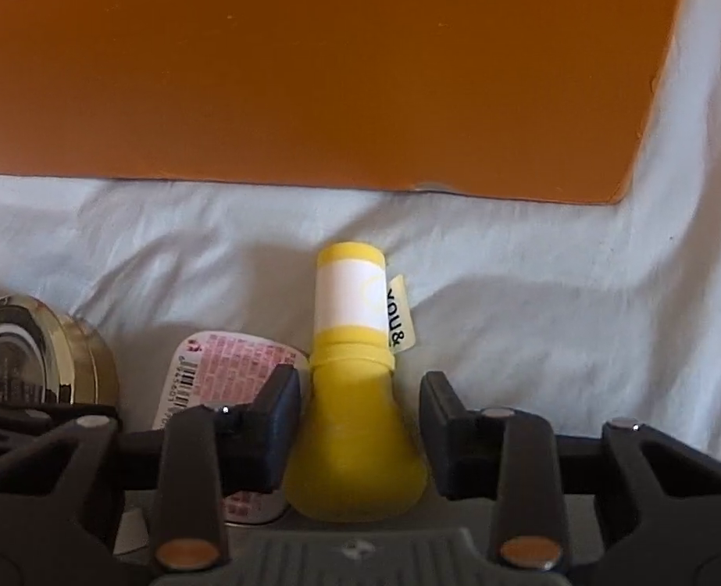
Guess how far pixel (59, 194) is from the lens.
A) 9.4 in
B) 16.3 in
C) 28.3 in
A
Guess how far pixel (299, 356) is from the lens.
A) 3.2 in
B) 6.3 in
B
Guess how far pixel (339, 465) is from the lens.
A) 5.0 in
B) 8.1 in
A
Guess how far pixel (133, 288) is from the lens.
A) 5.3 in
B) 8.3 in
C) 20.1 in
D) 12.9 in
B
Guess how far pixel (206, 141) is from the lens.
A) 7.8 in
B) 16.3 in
A
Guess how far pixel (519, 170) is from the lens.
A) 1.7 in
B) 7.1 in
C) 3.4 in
B
